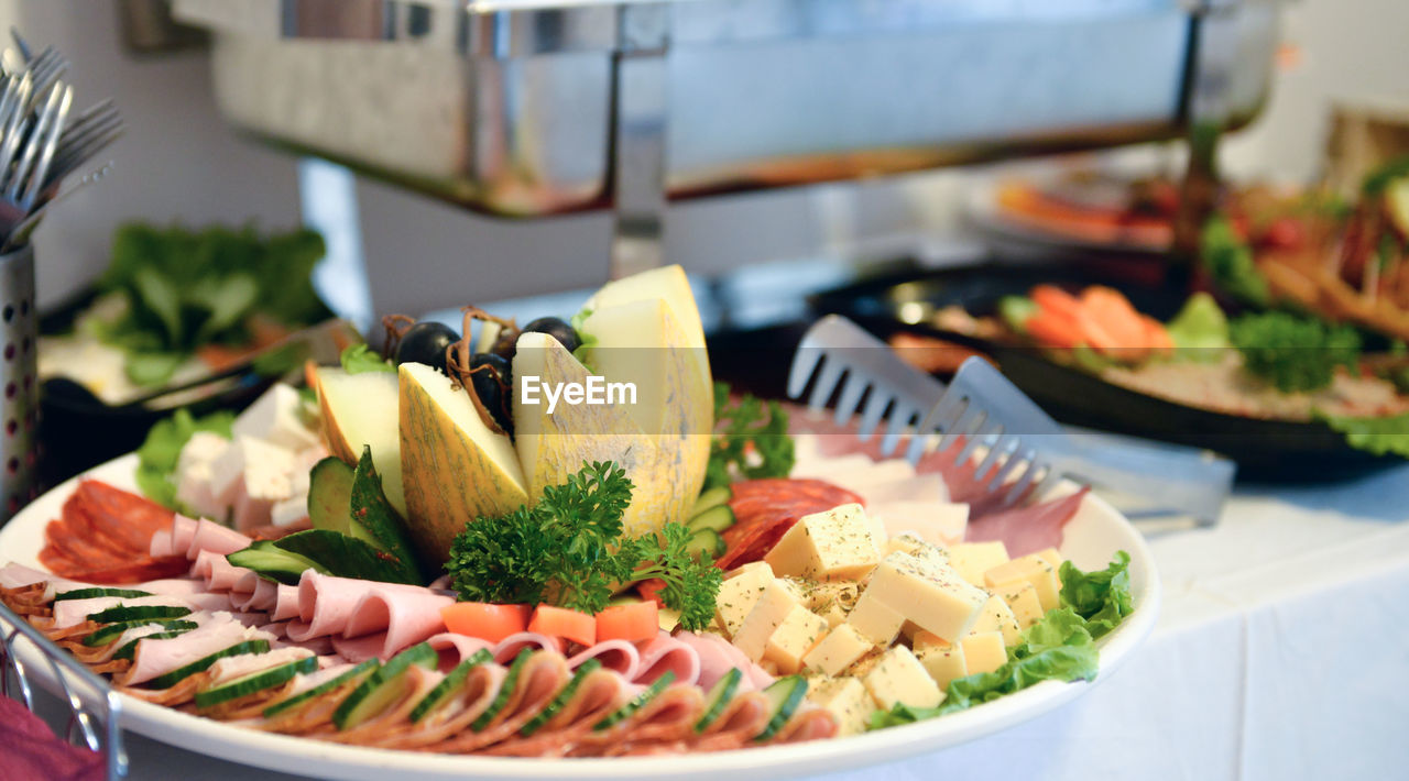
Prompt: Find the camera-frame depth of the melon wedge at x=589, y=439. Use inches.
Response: 23.8

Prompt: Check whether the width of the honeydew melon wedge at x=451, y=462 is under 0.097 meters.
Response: yes

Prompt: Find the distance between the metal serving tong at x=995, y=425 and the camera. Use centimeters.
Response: 71.9

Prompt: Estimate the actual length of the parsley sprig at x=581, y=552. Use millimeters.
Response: 92

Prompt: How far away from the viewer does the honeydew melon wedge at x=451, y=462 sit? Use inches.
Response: 23.3

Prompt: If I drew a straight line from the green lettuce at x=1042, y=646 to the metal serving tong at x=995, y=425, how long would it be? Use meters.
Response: 0.147

